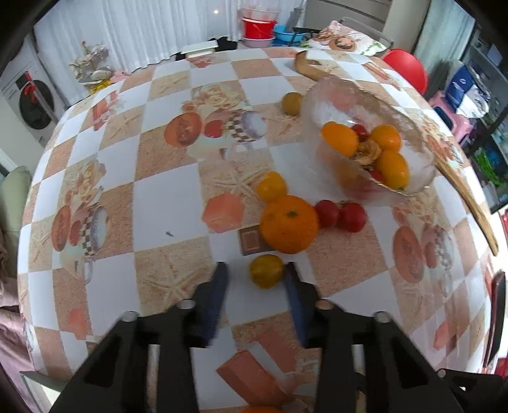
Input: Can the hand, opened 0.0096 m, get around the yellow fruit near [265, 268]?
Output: no
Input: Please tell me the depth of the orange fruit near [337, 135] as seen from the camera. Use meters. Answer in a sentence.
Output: The orange fruit near [337, 135] has a depth from the camera of 0.133 m.
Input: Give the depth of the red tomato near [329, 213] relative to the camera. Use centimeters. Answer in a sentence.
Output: Looking through the camera, the red tomato near [329, 213] is about 12.7 cm away.
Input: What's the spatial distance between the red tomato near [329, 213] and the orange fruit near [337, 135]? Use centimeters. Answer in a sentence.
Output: The red tomato near [329, 213] and the orange fruit near [337, 135] sit about 6.3 cm from each other.
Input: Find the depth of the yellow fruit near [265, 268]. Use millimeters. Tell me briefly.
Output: The depth of the yellow fruit near [265, 268] is 116 mm.
